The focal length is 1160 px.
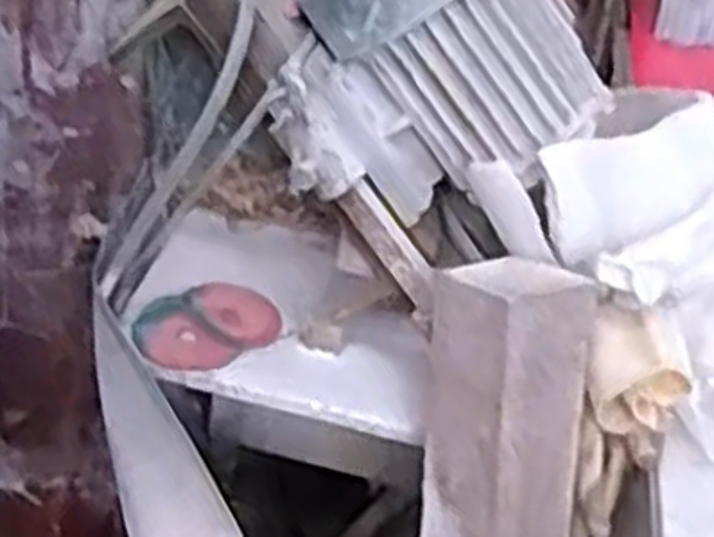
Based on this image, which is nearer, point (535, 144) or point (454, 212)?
point (535, 144)

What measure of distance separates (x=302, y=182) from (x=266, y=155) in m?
0.261

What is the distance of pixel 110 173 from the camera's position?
4.083 ft

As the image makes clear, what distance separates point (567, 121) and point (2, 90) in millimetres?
580

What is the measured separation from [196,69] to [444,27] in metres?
0.306

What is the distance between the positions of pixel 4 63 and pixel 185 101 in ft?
0.671

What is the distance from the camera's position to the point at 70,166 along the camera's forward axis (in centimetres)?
123.3

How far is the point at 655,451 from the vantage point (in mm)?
868

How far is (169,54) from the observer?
1057mm

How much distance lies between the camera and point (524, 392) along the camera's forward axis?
83.3cm

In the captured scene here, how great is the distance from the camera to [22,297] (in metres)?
1.304

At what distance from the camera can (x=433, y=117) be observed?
2.884ft

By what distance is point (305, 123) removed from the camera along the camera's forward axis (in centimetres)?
83.8

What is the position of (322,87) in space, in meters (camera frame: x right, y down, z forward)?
(-0.027, -0.138, 0.880)

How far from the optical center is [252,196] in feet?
3.719

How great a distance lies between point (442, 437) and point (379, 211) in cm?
17.5

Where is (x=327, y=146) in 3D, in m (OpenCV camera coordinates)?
(-0.022, -0.092, 0.868)

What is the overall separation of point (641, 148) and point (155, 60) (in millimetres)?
448

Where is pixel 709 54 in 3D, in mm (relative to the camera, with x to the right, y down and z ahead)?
(449, -276, 1549)

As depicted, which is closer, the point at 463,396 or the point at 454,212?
the point at 463,396
